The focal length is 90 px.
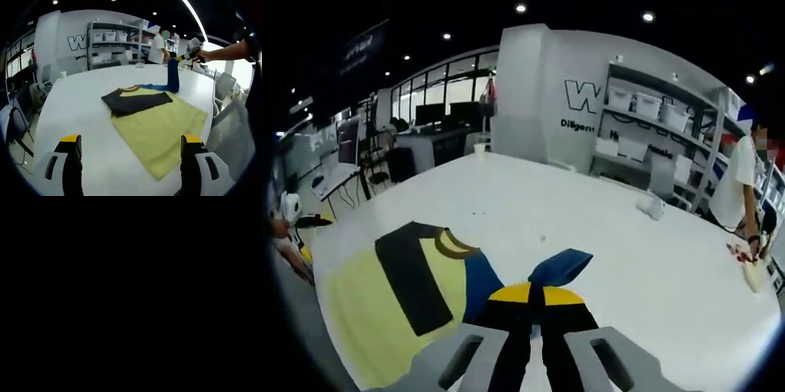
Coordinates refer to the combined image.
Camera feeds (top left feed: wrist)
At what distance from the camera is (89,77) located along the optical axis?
0.681 meters

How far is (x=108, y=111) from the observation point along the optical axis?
316 mm

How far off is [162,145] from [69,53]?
2.786 meters

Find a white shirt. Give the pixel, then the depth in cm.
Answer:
(157,47), 149.1 cm

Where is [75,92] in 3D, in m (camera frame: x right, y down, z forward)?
(-0.341, -0.035, 0.443)

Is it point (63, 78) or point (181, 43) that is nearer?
point (63, 78)

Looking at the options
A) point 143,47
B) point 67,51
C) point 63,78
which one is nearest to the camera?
point 63,78

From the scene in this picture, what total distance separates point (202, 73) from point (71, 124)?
3.619 metres

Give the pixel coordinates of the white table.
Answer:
(78, 110)

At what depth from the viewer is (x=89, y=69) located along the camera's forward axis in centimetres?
230.0

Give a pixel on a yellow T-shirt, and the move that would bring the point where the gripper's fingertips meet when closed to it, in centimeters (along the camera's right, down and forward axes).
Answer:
(161, 126), offset (9.7, 4.3, 13.4)

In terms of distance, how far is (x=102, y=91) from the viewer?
460 millimetres

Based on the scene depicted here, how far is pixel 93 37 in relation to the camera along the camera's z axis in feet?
5.122

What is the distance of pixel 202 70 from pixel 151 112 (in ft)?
11.319

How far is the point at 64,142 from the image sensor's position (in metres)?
0.067

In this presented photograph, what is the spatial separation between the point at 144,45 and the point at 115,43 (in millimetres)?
1327

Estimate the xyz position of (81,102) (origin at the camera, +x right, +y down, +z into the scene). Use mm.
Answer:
(-238, 23, 352)

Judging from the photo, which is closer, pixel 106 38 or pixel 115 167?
pixel 115 167

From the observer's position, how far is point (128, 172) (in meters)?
0.136

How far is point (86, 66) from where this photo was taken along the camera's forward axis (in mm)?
2238
